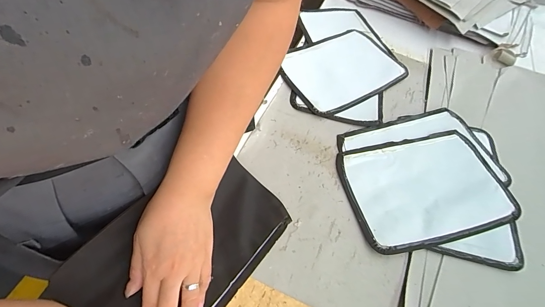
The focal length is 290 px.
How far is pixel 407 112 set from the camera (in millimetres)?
471

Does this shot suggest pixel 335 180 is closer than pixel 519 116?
Yes

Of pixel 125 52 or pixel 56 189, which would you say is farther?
pixel 56 189

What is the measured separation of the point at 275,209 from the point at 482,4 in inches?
24.32

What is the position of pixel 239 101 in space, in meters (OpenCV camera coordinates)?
(-0.030, -0.047, 0.263)

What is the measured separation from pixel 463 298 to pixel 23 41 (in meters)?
0.418

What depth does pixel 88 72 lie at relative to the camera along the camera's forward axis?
11.7 centimetres

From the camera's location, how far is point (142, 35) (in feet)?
0.406

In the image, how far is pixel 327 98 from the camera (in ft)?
1.567

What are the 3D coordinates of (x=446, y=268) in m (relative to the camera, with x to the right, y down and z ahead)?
(0.205, 0.135, 0.340)

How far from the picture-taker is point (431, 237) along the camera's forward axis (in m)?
0.355

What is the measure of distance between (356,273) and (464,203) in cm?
17.6

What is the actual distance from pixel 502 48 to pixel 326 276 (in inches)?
21.76

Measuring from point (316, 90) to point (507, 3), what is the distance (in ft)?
1.539

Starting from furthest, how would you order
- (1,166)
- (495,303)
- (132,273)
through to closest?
(495,303) → (132,273) → (1,166)

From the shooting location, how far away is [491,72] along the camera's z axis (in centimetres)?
53.3

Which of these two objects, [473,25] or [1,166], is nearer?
[1,166]

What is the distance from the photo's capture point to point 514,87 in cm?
57.5

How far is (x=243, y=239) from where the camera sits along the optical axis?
340 millimetres

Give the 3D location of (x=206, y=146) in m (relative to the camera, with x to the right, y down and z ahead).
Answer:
(-0.061, -0.007, 0.267)

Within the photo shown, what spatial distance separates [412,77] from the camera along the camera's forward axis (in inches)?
20.76

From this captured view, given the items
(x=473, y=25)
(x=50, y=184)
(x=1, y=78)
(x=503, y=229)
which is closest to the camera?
(x=1, y=78)

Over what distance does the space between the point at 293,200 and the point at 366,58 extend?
0.337 meters
